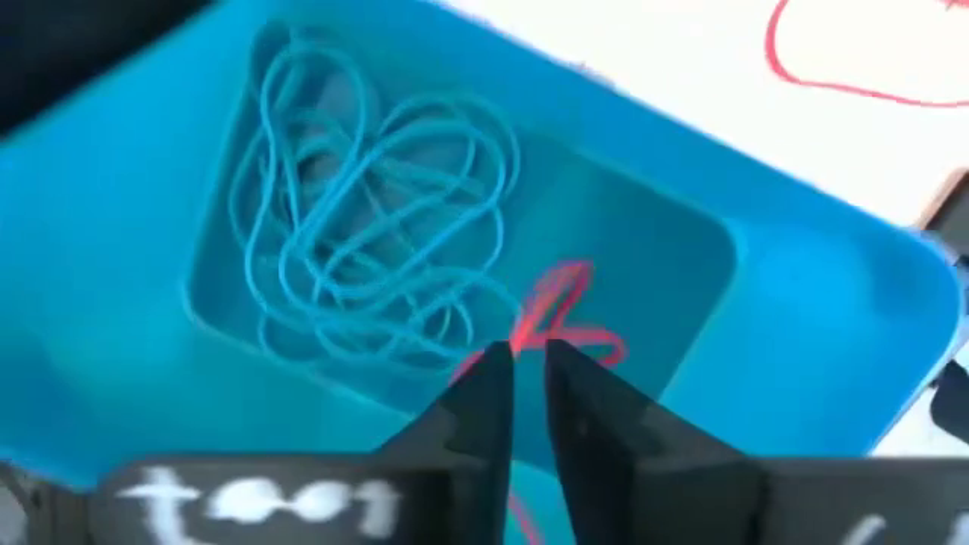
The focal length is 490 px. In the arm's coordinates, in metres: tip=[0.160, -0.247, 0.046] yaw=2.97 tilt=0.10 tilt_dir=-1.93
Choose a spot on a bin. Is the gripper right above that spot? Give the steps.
Bin: at (848, 303)
Where the gripper would land: (516, 294)
Offset right in the image ≈ 0.076 m
Offset up in the image ≈ 0.011 m
Image right, in the arm's axes = (cos(yaw), sin(yaw)) = (cos(2.97), sin(2.97)) = (-0.985, 0.171)
Image up, in the arm's axes = (-sin(yaw), cos(yaw)) = (-0.171, -0.985)
Move = offset right · image right + offset up · image up = 0.076 · (-0.985, 0.171) + 0.011 · (-0.171, -0.985) = (-0.077, 0.002) m
Goal = tip + move = (0.160, -0.247) + (-0.077, 0.002) = (0.083, -0.245) m
Distance to move = √((-0.077)² + 0.002²) = 0.077 m
Lined up (within 0.02 m)? 0.077 ≥ 0.02, so no
